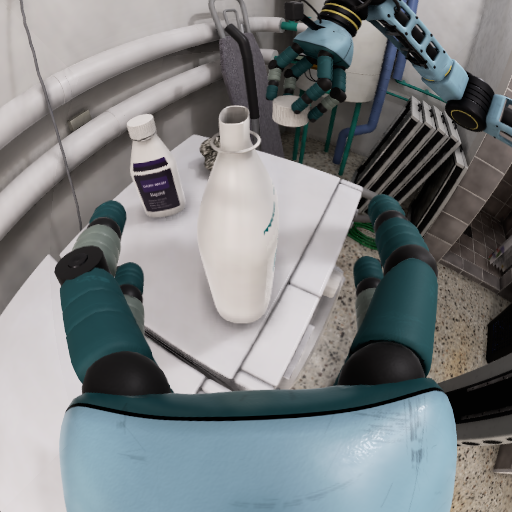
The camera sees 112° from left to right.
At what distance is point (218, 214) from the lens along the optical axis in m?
0.276

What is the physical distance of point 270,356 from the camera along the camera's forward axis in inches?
16.68

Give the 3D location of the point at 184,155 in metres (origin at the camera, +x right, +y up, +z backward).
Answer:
(-0.224, 0.315, -0.761)

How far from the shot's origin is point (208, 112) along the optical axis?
50.96 inches

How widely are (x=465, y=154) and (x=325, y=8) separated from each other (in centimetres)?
136.1

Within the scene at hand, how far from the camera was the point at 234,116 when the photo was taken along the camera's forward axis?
10.12 inches

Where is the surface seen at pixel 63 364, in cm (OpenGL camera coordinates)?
(-37.9, -21.4, -38.9)

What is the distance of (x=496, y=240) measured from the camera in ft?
5.341

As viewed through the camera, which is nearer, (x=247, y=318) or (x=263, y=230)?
(x=263, y=230)

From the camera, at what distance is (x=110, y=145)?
848 millimetres

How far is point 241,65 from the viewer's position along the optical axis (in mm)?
982

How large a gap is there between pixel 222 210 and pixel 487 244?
2.381 metres

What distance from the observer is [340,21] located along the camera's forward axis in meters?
0.232

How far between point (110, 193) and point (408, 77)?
2.173 metres

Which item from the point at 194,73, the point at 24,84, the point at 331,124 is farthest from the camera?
the point at 331,124

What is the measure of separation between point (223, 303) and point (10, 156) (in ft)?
2.561

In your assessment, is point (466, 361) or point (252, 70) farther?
point (466, 361)

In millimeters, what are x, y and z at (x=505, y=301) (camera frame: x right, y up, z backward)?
(1899, -346, -1333)

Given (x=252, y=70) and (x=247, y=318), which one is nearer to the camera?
(x=247, y=318)

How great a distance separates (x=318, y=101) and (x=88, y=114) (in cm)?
199.4

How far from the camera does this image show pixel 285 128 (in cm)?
242.8

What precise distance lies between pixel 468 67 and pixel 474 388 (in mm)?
2039

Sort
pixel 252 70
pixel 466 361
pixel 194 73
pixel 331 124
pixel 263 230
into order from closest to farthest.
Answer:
pixel 263 230, pixel 252 70, pixel 194 73, pixel 466 361, pixel 331 124
